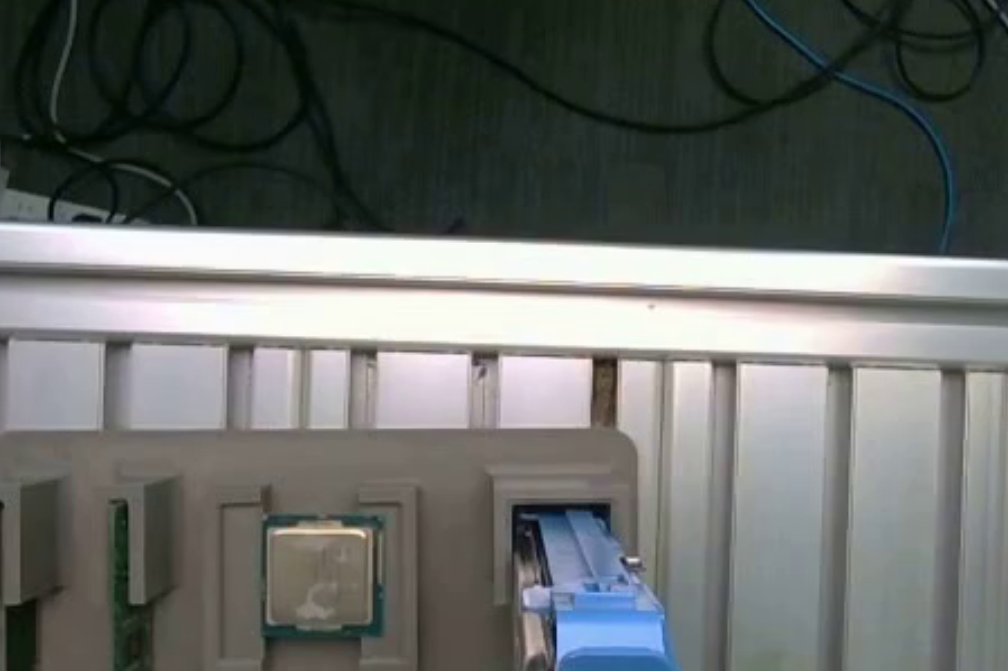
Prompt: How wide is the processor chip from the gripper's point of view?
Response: about 0.035 m

